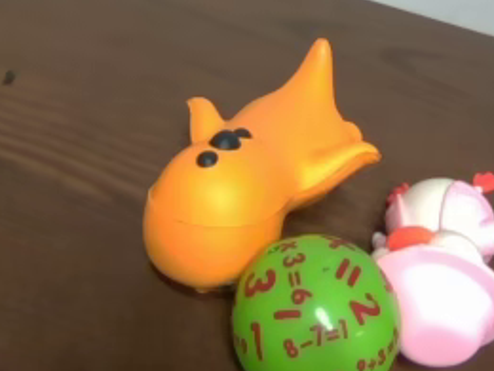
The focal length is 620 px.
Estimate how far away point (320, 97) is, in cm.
30.8
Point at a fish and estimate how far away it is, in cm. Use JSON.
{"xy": [244, 166], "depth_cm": 25.5}
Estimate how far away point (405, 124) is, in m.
0.44
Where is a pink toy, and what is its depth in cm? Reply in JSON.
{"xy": [445, 273], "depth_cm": 25.3}
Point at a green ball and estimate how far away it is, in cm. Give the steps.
Pixel: (314, 326)
Endpoints: (232, 323), (398, 323)
Size in the image = 398 - 232 = 166 px
Actual size ≈ 6.1 cm
Distance = focal length * actual size / size in the image = 620 * 6.1 / 166 = 22.8 cm
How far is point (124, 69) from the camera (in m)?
0.42
